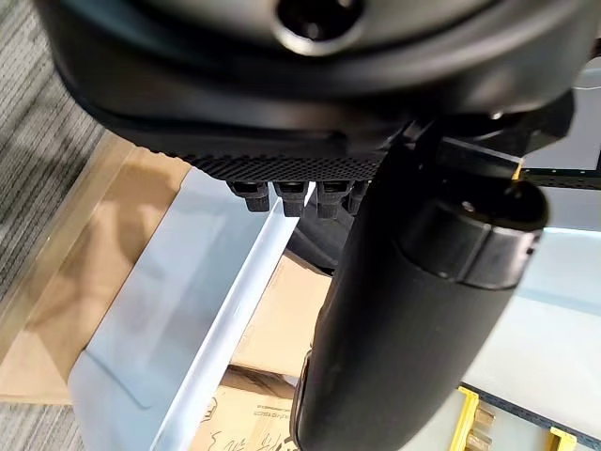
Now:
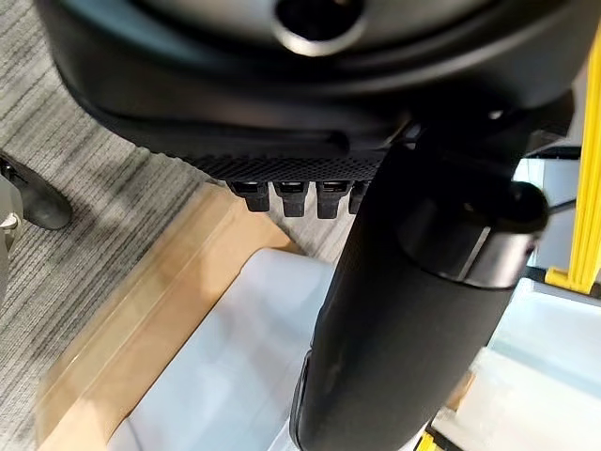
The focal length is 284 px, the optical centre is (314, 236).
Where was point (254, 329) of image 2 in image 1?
[202, 224]
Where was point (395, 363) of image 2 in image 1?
on the gripper
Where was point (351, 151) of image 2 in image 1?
on the gripper
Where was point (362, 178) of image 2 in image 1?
on the gripper
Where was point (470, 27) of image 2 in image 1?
on the gripper
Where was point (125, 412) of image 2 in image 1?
[80, 343]
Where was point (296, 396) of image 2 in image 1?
on the gripper
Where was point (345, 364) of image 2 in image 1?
on the gripper
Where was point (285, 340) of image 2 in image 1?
[233, 219]
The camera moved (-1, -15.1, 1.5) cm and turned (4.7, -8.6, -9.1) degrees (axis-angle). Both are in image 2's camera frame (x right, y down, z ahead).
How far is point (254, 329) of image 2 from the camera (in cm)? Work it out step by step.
In image 1: (202, 224)
Lens distortion: small
Without the rotation = (202, 224) rotated by (-4.7, 8.6, 9.1) degrees = (250, 234)
Parallax in y = 234 - 329 = -95 px
Pixels from centre = 234 - 236 = -2 px
Depth = (focal length · move down - pixels from centre · move ahead) / parallax = (284 · (-15.1) - (-2) · 1.5) / (-95) = (-4288.4 - (-3)) / (-95) = -4285.4 / (-95) = 45.1 cm
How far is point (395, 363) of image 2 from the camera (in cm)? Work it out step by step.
In image 1: it moves with the camera, so can't triangulate
Estimated depth ≈ 7.1 cm
